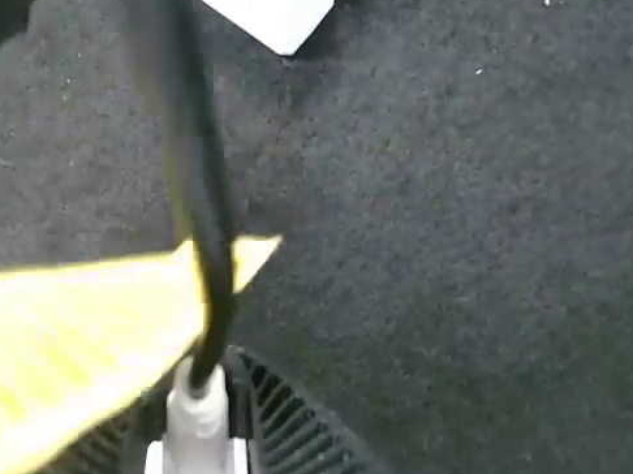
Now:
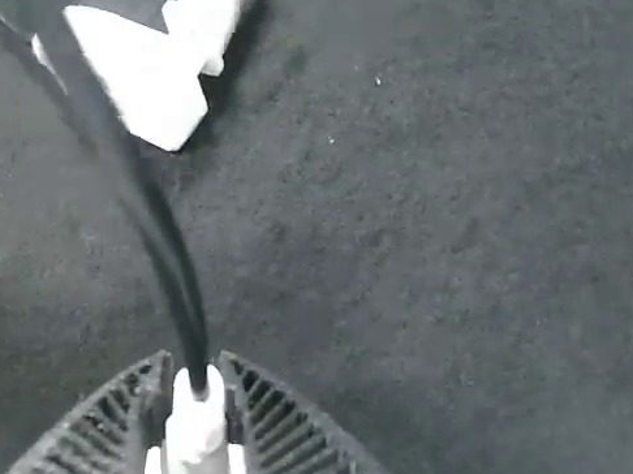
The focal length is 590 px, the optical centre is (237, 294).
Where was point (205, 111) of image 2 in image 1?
[330, 6]
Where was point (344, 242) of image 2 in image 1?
[476, 207]
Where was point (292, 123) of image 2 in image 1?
[436, 40]
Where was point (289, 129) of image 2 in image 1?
[432, 48]
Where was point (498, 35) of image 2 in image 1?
out of view
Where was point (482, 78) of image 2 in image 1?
out of view
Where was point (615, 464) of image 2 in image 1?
out of view
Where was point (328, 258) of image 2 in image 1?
[456, 223]
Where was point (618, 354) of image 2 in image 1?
out of view
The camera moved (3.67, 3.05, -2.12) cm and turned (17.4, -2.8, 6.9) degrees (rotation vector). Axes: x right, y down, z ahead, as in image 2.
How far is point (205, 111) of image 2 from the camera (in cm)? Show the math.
In image 1: (330, 6)
Lens distortion: small
Corrected for the turn = (330, 6) rotated by (-17.4, 2.8, -6.9) degrees = (328, 193)
Parallax in x = 328 - 205 = 123 px
Pixels from centre = 328 - 237 = 91 px
Depth = (focal length * move right - pixels from centre * move ahead) / parallax = (590 * 3.67 - 91 * (-2.12)) / 123 = (2165.3 - (-192.92)) / 123 = 2358.22 / 123 = 19.2 cm
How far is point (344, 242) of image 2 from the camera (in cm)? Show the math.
In image 1: (476, 207)
Lens distortion: small
Corrected for the turn = (476, 207) rotated by (-17.4, 2.8, -6.9) degrees = (507, 357)
Parallax in x = 507 - 344 = 163 px
Pixels from centre = 507 - 237 = 270 px
Depth = (focal length * move right - pixels from centre * move ahead) / parallax = (590 * 3.67 - 270 * (-2.12)) / 163 = (2165.3 - (-572.4)) / 163 = 2737.7 / 163 = 16.8 cm
